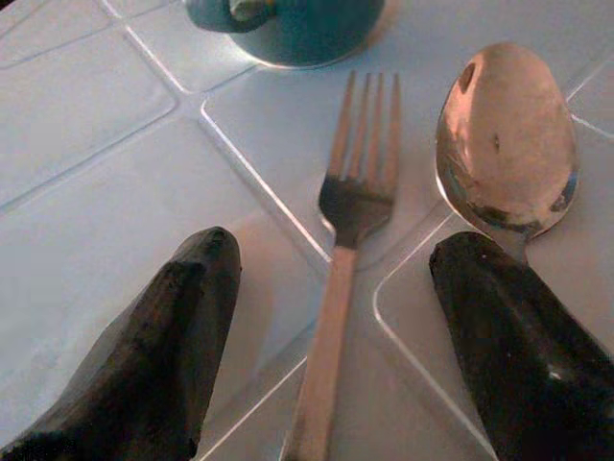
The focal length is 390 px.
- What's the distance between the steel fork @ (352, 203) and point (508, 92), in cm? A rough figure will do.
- roughly 6 cm
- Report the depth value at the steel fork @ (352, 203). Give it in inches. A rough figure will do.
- Close to 5 in.
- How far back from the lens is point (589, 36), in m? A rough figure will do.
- Maybe 0.17 m.
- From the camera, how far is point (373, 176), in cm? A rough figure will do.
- Roughly 13 cm.
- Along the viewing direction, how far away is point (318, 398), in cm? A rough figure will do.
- About 9 cm from the camera.
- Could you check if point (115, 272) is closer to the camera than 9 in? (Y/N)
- Y
